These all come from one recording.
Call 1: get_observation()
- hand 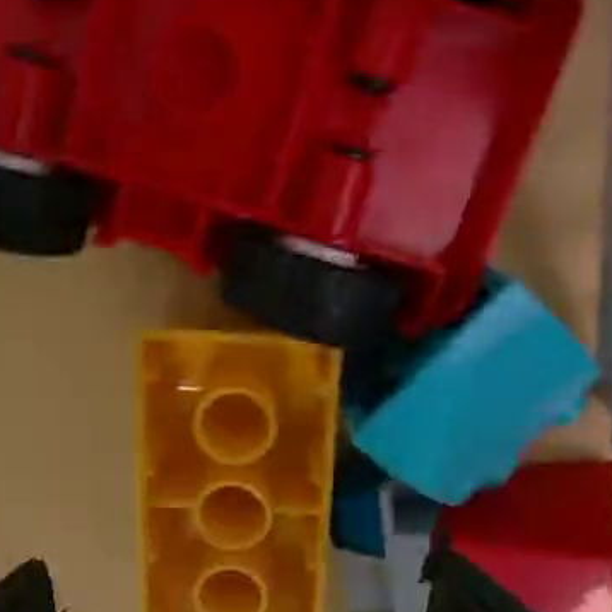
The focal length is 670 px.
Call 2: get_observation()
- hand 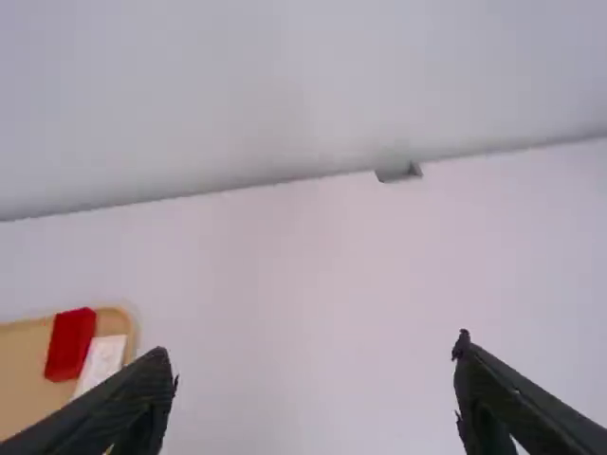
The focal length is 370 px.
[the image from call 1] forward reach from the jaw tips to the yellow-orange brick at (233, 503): 23 millimeters
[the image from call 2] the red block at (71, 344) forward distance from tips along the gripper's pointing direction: 196 millimeters
